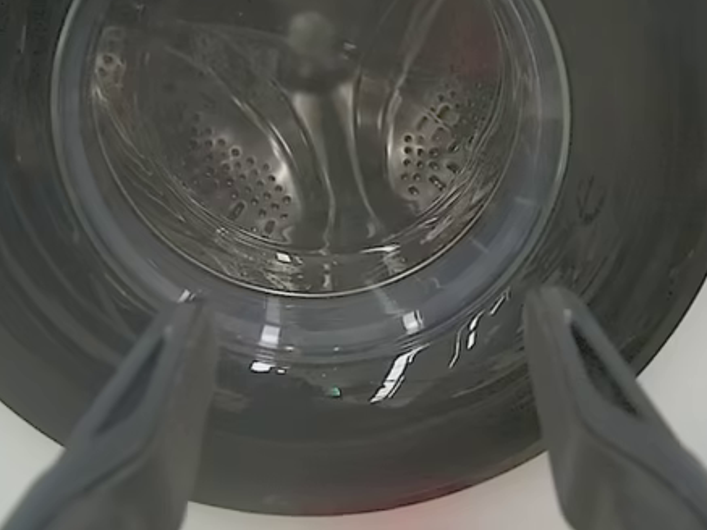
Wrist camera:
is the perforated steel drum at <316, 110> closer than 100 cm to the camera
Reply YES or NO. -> YES.
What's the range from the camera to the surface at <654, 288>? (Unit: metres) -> About 0.442 m from the camera.
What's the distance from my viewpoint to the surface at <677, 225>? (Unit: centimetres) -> Estimated at 42.6 cm.
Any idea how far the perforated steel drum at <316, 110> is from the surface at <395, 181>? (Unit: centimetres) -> It comes to 6.4 cm.
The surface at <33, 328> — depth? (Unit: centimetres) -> 43.9 cm from the camera.
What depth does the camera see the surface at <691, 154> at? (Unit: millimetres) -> About 409 mm from the camera.
